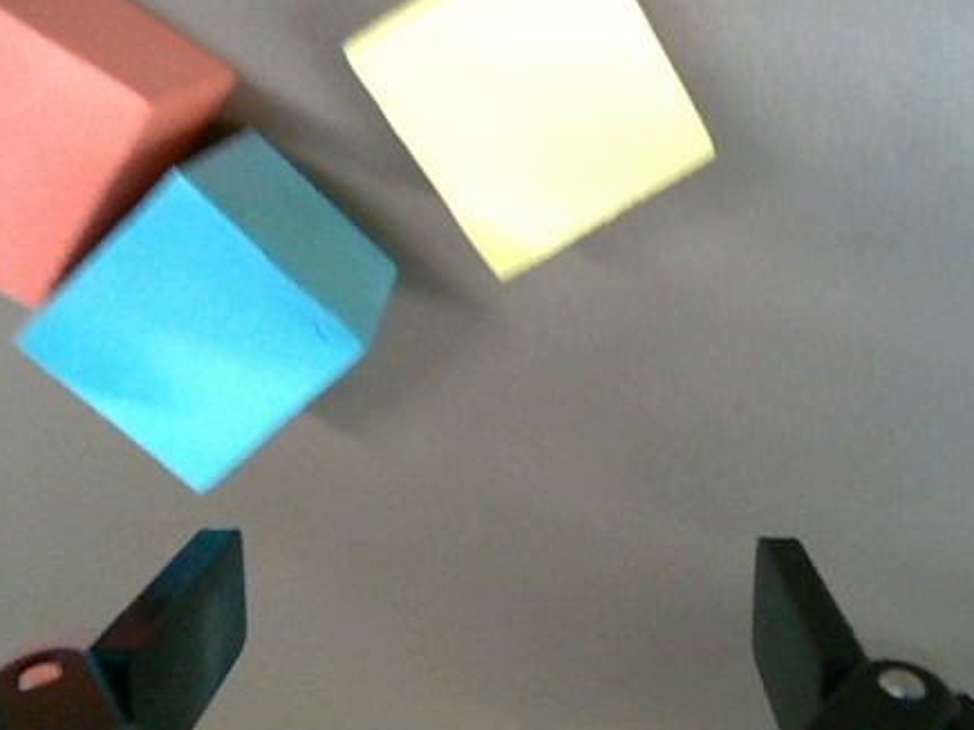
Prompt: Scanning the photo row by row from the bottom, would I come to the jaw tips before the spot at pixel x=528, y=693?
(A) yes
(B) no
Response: B

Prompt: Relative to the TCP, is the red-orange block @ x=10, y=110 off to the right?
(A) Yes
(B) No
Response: B

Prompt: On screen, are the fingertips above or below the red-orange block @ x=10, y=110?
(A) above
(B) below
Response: B

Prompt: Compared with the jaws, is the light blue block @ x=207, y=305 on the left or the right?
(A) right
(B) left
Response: B

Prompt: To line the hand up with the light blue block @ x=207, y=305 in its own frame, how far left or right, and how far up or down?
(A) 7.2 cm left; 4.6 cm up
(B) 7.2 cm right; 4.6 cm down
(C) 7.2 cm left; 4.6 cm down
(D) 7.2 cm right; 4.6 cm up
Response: A

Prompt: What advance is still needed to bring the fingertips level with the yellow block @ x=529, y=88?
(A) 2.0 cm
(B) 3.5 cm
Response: B

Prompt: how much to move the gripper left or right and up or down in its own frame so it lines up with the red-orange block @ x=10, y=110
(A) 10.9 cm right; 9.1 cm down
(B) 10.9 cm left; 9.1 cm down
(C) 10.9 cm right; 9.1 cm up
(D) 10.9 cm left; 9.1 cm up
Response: D

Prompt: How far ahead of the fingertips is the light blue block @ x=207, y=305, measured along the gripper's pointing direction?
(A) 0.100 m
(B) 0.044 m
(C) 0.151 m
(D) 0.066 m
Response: B

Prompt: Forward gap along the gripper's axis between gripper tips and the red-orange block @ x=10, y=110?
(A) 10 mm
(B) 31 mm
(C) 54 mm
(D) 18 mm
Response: B

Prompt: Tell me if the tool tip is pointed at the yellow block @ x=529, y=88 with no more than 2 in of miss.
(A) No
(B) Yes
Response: A

